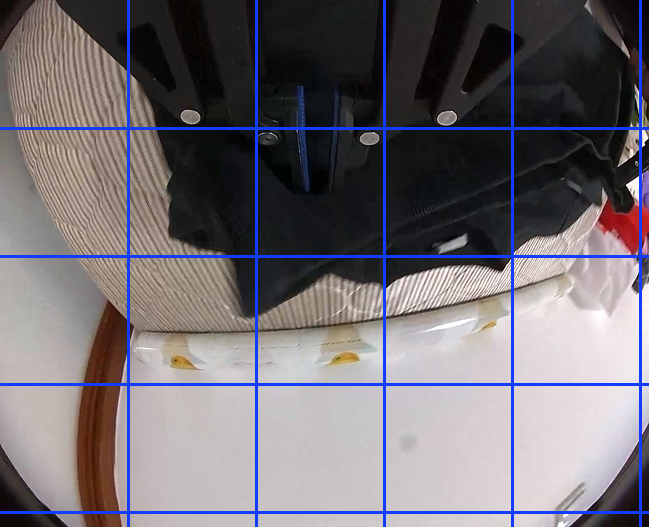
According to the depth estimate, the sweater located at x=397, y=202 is 143 mm from the camera.
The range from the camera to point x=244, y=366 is 328 mm.
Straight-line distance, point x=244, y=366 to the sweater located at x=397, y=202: 317 mm.
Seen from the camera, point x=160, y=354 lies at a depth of 308 mm.
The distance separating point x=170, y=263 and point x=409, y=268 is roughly 259 mm.
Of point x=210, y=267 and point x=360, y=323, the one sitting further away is point x=360, y=323.
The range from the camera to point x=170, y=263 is 240 mm.
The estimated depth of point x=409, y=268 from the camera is 248 mm.
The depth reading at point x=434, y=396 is 296 mm.
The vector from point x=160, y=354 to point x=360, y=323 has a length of 318 mm.
